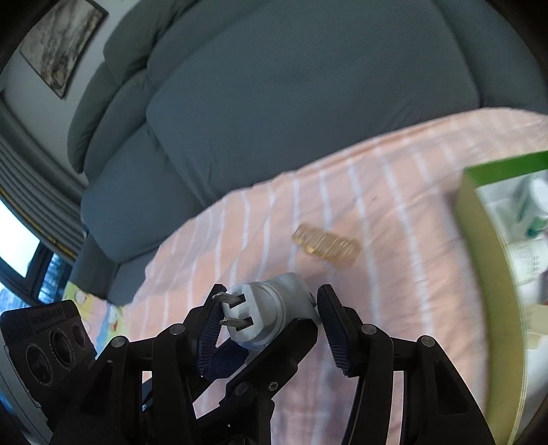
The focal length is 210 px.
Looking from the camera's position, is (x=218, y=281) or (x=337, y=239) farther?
(x=218, y=281)

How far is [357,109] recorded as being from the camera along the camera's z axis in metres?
0.258

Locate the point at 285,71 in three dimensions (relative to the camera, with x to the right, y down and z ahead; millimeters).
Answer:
(19, -243, 246)

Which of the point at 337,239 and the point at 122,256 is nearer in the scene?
the point at 337,239

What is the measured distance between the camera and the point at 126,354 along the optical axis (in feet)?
0.180

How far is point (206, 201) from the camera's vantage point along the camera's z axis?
47.1cm

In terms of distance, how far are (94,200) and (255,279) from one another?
2.378 ft

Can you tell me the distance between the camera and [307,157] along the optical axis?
0.341 metres

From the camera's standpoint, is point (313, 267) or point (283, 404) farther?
point (313, 267)

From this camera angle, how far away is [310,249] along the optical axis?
0.806 ft

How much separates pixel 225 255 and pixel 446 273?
0.338m

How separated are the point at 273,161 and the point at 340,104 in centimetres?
15.5

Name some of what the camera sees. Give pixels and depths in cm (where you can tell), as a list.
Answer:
- striped sheet [394, 274]: 19.7 cm
- amber comb [327, 248]: 23.2 cm
- green box [480, 274]
- plug [271, 315]: 10.6 cm
- white bottle [534, 209]

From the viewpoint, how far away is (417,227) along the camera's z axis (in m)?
0.204

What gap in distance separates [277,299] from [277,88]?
300 mm

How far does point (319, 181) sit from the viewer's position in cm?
34.3

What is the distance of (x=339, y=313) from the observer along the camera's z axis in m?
0.089

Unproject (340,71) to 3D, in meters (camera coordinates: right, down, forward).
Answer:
(0.098, -0.235, 0.225)
